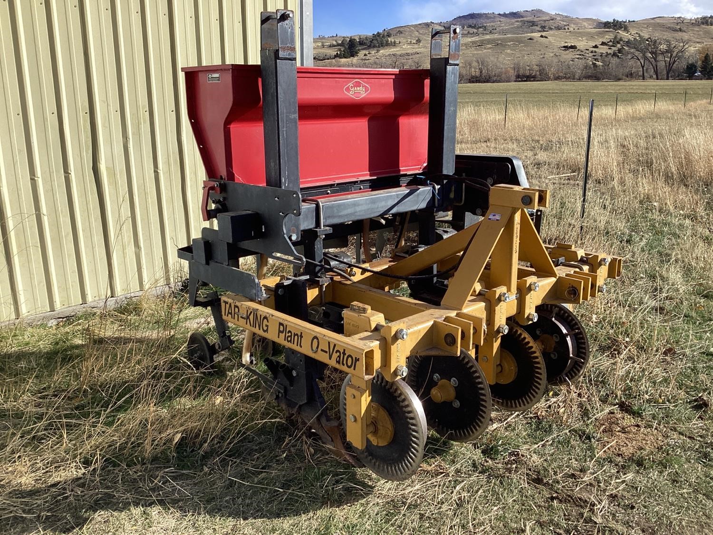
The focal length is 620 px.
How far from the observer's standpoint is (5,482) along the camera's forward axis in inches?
127

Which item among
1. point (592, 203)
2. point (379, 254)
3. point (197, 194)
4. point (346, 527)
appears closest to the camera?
point (346, 527)

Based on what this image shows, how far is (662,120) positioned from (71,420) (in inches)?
741

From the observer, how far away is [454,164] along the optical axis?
13.3ft

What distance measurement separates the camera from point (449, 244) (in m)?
3.54

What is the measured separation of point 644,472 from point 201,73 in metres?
3.18

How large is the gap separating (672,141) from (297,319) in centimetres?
1061

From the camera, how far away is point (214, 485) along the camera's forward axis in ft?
10.6

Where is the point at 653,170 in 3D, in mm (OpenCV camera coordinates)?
(4758, -1559, 9984)

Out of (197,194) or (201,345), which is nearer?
(201,345)

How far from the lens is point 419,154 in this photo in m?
4.21

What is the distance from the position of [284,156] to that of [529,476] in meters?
2.09

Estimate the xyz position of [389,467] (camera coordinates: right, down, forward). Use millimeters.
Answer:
(155, 938, 2932)

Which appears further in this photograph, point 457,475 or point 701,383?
point 701,383

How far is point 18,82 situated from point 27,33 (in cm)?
39

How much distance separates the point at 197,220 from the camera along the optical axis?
625 centimetres

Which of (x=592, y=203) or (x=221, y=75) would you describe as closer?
(x=221, y=75)

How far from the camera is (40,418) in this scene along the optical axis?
3844 mm

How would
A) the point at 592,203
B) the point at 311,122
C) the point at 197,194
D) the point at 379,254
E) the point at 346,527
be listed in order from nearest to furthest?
1. the point at 346,527
2. the point at 311,122
3. the point at 379,254
4. the point at 197,194
5. the point at 592,203

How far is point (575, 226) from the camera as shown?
7191mm

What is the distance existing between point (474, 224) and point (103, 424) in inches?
99.1

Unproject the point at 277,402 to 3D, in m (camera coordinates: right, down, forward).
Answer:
(-0.45, 0.76, 3.53)

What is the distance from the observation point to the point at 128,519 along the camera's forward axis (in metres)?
3.01
